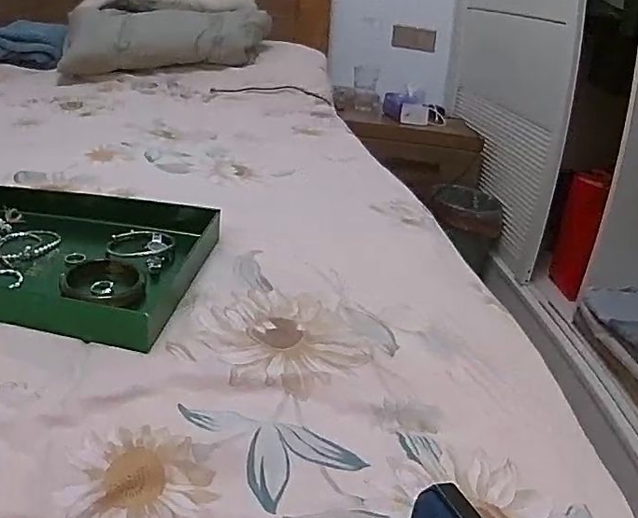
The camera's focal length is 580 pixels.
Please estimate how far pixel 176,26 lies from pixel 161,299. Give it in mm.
Approximately 1170 mm.
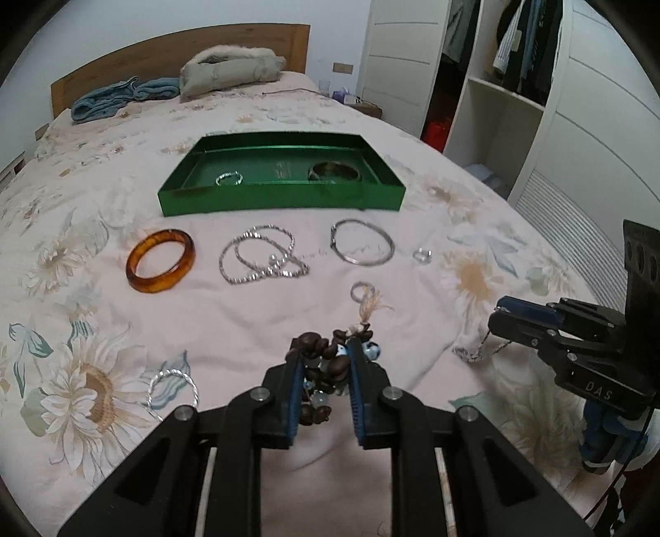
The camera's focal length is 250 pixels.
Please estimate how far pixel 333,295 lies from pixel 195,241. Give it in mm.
Approximately 149 mm.
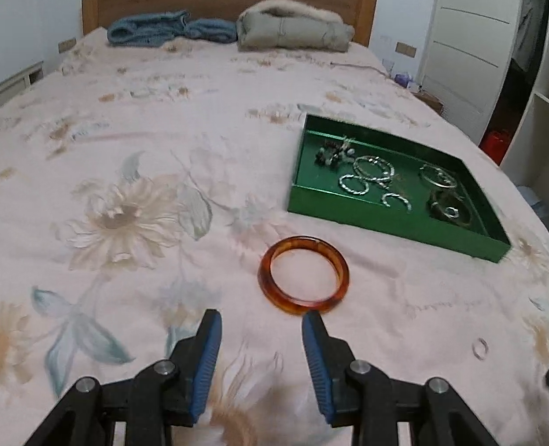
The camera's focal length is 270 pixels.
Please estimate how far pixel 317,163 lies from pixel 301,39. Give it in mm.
Approximately 998 mm.
